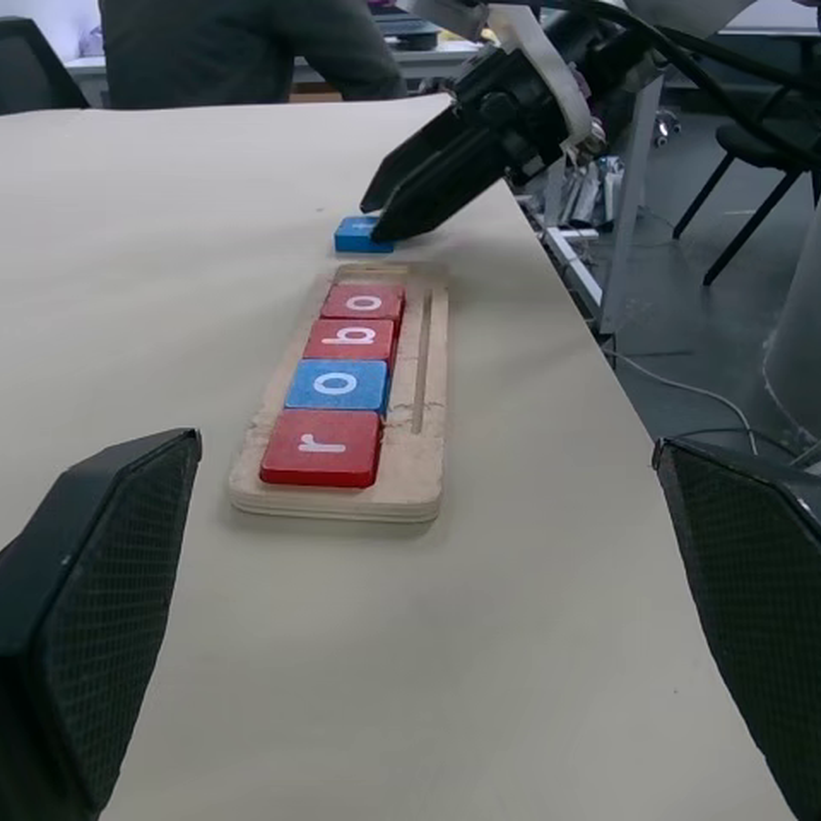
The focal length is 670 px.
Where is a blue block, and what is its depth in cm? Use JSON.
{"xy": [324, 383], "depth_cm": 21.6}
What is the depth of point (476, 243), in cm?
33.3
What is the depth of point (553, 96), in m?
0.279
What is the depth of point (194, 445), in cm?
10.4
